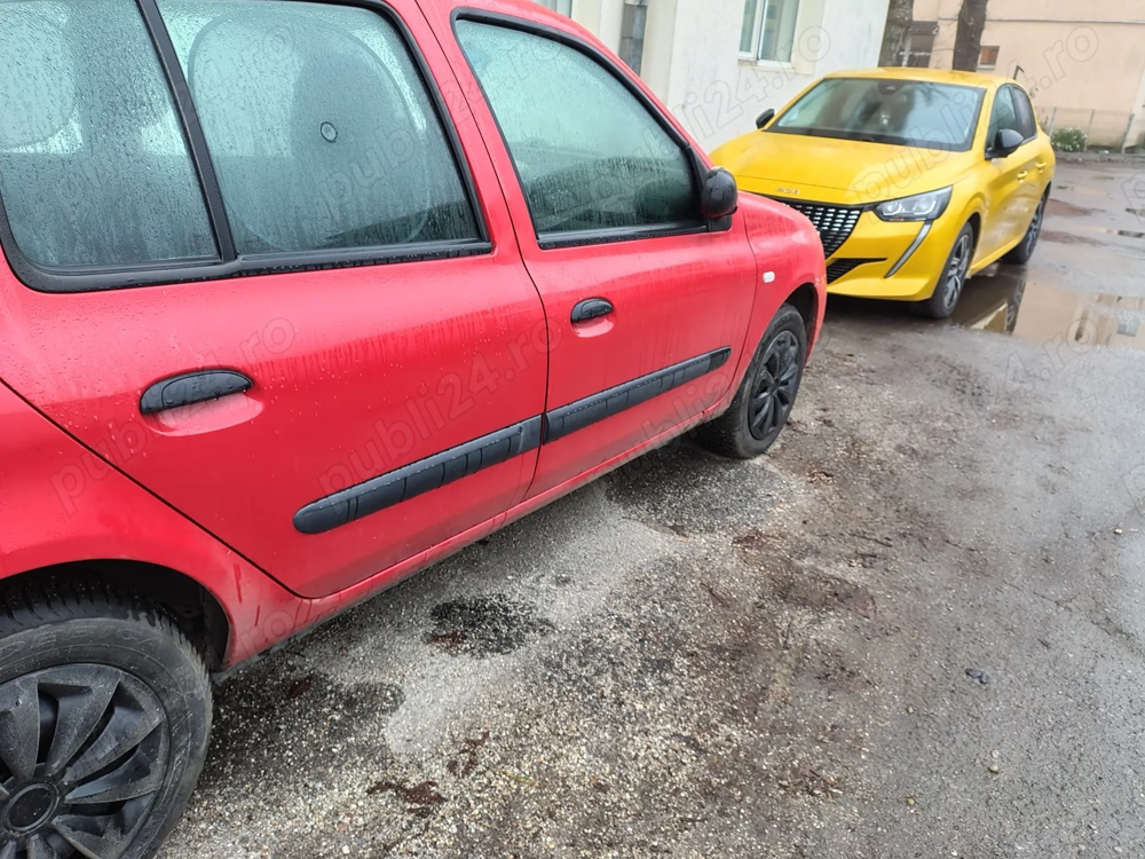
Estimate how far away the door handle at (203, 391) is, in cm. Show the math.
Opposite edges: (139, 402), (248, 377)
Physical size ≈ 15.5 cm
Size in the image = √((248 − 139)² + (402 − 377)²) = 112 px
Focal length ≈ 830 px
Distance = focal length × physical size / size in the image = 830 × 15.5 / 112 = 114.9 cm
